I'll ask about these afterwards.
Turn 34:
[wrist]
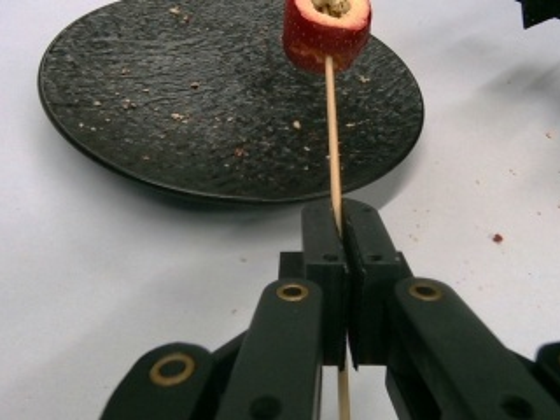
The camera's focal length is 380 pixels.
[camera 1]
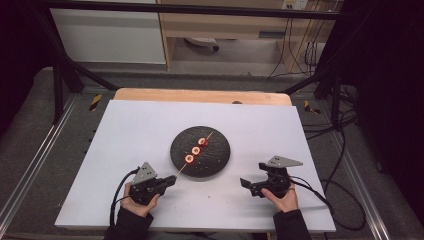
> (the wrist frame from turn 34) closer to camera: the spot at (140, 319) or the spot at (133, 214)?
spot at (140, 319)
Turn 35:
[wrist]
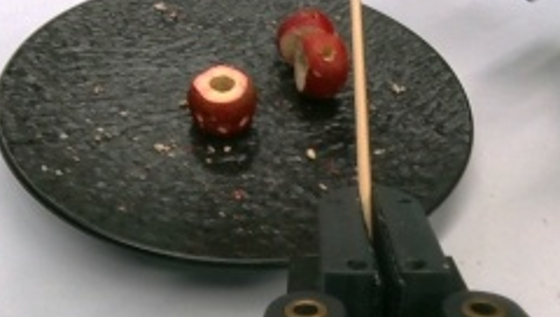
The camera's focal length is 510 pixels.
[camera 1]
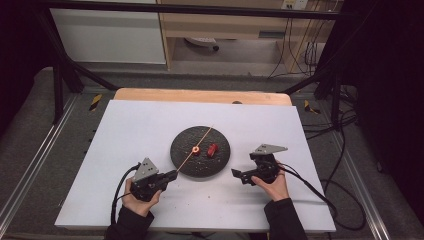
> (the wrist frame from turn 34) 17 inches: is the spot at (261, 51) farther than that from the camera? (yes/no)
No
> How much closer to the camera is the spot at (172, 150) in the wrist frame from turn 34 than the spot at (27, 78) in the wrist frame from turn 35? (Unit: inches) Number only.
2
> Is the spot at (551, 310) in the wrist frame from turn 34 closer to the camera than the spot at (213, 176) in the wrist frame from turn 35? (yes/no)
Yes
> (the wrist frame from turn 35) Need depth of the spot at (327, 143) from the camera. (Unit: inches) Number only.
9
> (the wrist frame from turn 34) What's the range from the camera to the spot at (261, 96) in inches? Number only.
9
